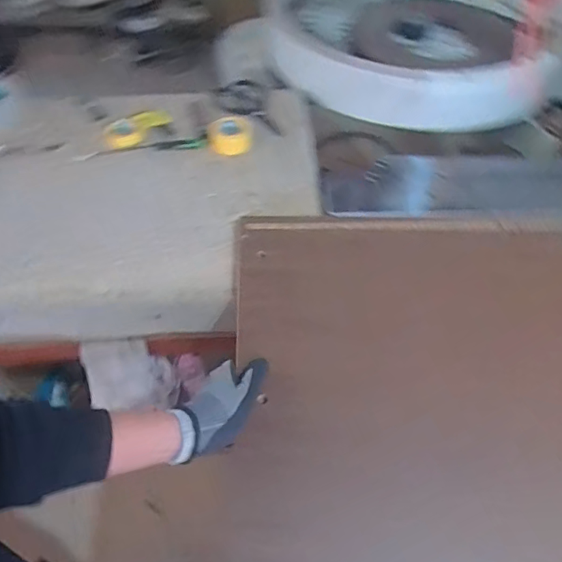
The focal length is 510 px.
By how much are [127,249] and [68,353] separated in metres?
0.23

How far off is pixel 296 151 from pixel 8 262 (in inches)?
19.19

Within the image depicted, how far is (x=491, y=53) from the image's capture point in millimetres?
1106

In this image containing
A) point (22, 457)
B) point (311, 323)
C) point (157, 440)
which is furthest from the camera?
point (311, 323)

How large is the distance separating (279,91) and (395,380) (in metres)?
0.64

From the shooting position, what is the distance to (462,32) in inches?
42.13

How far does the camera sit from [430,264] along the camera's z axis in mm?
741

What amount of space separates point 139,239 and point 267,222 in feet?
0.65

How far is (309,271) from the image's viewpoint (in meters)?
0.73

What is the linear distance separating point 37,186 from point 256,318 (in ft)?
1.55

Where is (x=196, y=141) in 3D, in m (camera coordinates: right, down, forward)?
(-0.152, -0.249, 0.908)

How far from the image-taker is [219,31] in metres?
2.33

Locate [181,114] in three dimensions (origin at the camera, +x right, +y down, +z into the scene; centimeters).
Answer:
(-19.2, -31.9, 97.7)

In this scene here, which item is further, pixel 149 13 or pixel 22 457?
pixel 149 13

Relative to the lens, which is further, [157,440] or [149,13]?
[149,13]

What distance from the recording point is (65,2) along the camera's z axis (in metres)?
2.08

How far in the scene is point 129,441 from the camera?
1.705 feet

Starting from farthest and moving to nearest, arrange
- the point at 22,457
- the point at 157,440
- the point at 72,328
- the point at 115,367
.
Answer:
the point at 115,367, the point at 72,328, the point at 157,440, the point at 22,457

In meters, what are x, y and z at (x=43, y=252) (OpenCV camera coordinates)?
(-0.350, -0.043, 0.752)

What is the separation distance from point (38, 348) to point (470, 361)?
2.166 feet

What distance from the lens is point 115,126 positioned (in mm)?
925

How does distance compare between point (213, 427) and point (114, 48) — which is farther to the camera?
point (114, 48)

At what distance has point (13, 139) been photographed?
0.85 meters
